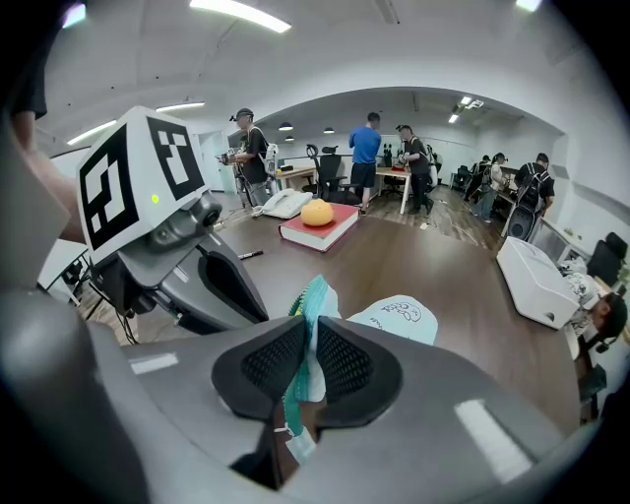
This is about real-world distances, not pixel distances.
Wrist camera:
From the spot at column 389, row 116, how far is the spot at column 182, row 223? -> 6106 mm
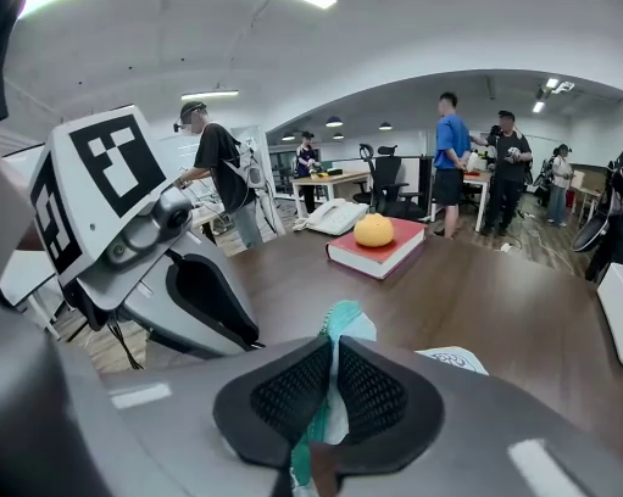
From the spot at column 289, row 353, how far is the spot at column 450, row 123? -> 2211 mm
